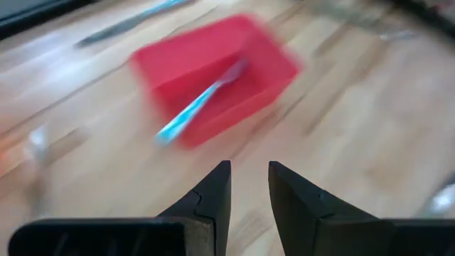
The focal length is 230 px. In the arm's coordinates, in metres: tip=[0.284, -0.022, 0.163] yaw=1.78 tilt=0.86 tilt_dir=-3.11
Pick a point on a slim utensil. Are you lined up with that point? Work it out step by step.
Slim utensil: at (171, 131)
Where the gripper would land if it went straight down: (208, 217)
Error right in the image ≈ -0.046 m
Error up in the image ≈ 0.063 m
Image right, in the arm's axes = (cos(yaw), sin(yaw)) = (cos(1.78), sin(1.78)) = (-0.208, 0.978)
Image up, in the arm's axes = (-sin(yaw), cos(yaw)) = (-0.978, -0.208)
Move = error right * image right + error up * image up = -0.046 * (-0.208, 0.978) + 0.063 * (-0.978, -0.208) = (-0.052, -0.058) m
Goal = tip + move = (0.284, -0.022) + (-0.052, -0.058) = (0.232, -0.080) m
Distance to move = sqrt((-0.052)^2 + (-0.058)^2) = 0.078 m
Lined up (within 0.02 m)? 0.078 >= 0.02, so no
